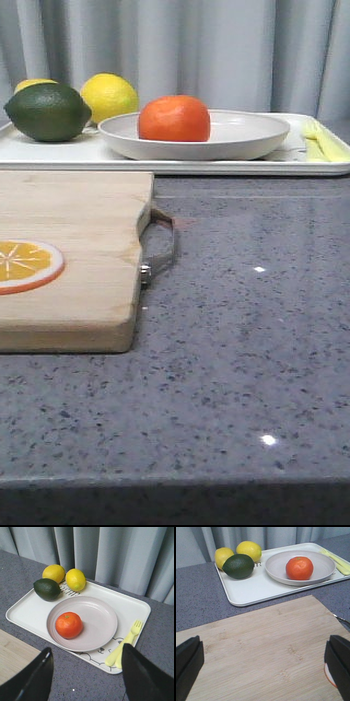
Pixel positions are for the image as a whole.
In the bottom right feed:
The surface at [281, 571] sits 0.533 m from the camera.
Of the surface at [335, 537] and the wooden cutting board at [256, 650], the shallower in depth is the wooden cutting board at [256, 650].
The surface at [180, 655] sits 0.084 m from the camera.
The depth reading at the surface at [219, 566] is 0.524 m.
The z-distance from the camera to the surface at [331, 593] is 0.439 m.
